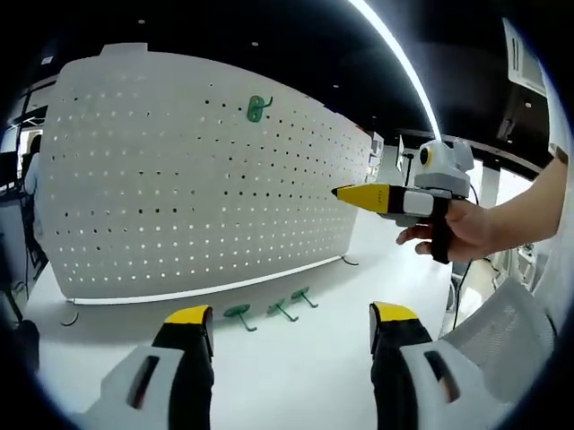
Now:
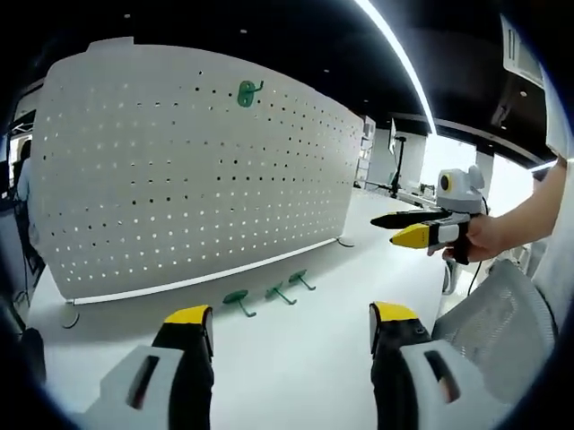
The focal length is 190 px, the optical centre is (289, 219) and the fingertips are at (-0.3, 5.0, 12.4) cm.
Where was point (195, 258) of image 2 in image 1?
[199, 270]
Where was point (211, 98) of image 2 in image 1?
[220, 111]
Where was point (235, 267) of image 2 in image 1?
[238, 281]
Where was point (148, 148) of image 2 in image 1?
[156, 158]
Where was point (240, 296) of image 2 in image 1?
[241, 310]
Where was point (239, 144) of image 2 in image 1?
[247, 160]
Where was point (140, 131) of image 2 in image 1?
[148, 140]
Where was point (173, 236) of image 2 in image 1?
[178, 247]
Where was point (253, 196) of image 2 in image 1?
[259, 212]
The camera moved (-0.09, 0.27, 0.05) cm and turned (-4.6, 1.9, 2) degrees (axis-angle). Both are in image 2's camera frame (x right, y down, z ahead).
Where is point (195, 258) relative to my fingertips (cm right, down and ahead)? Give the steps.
Match in image 1: (199, 270)
Lens distortion: too large to triangulate
Depth by eye ~ 28.2 cm
Right of the camera ~ -15.4 cm
Down from the camera ~ 6.5 cm
From the fingertips = (right, down, depth) - fingertips = (-15.4, 6.5, 28.2) - (-0.3, 5.0, 12.4) = (-15.1, 1.5, 15.8) cm
If I closed now, would that point be between the fingertips? no
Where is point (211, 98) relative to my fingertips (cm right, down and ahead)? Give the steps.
Match in image 1: (220, 111)
Lens distortion: too large to triangulate
Depth by eye ~ 20.9 cm
Right of the camera ~ -10.9 cm
Down from the camera ~ -16.9 cm
From the fingertips = (right, down, depth) - fingertips = (-10.9, -16.9, 20.9) - (-0.3, 5.0, 12.4) = (-10.6, -21.9, 8.5) cm
If I closed now, would that point be between the fingertips? no
